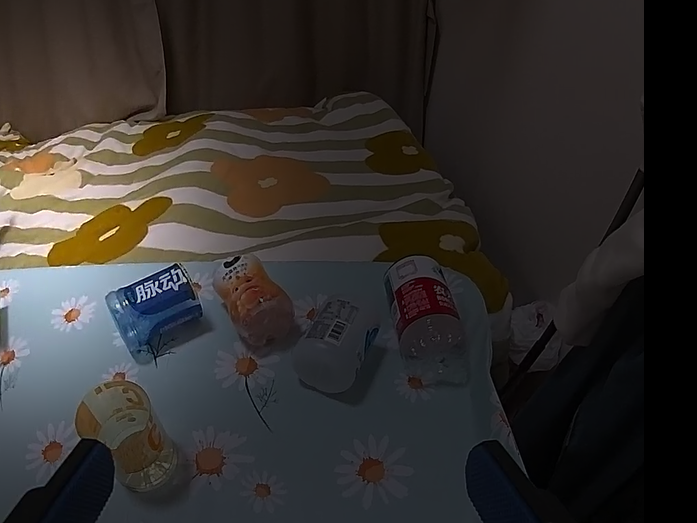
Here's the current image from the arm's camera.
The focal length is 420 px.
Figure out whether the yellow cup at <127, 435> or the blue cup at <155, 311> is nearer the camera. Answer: The yellow cup
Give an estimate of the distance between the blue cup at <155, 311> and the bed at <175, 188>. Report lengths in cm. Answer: About 64.2 cm
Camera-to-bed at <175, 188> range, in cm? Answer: About 95.2 cm
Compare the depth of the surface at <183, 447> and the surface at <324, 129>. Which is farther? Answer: The surface at <324, 129>
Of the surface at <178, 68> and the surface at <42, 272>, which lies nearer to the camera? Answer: The surface at <42, 272>
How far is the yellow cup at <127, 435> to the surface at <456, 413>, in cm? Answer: About 28.5 cm
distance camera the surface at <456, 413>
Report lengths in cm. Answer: About 35.9 cm
